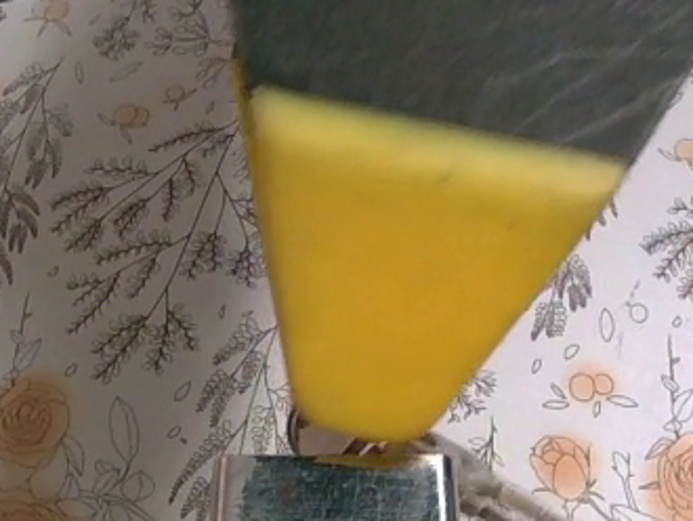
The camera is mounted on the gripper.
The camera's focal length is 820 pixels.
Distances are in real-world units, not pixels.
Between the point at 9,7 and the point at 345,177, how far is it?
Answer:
318 mm.
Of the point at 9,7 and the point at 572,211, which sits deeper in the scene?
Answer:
The point at 9,7.
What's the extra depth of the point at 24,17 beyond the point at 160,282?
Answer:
65 mm.
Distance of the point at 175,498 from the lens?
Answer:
232 mm.
